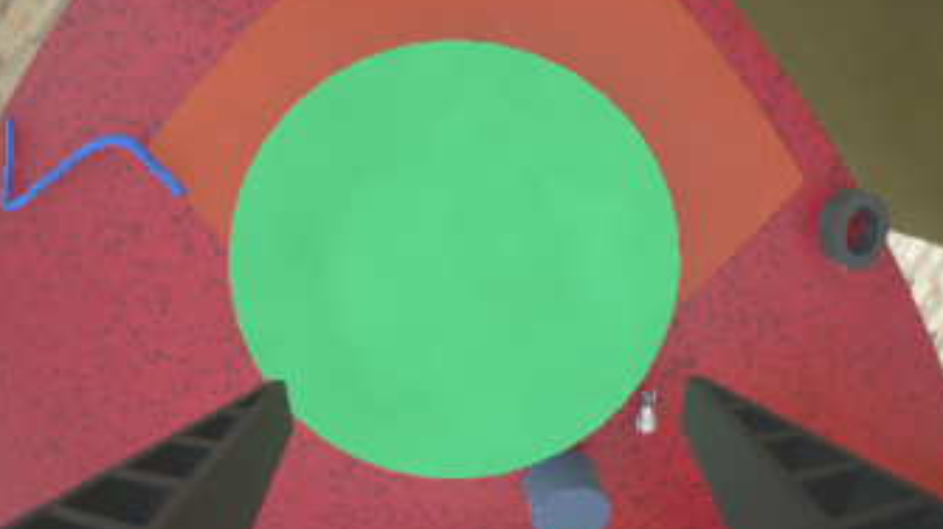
fingertip-to-cylinder seen at [567, 499] lateral offset (inches; use signs: + is left)	-1.8
fingertip-to-roll of tape seen at [868, 234] lateral offset (inches; use signs: + is left)	-10.0
fingertip-to-bolt seen at [646, 415] lateral offset (inches; positive means left)	-3.9
fingertip-to-plate seen at [454, 260] lateral offset (inches; positive means left)	0.6
fingertip-to-spot at pixel [403, 479] lateral offset (inches; use signs: + is left)	2.0
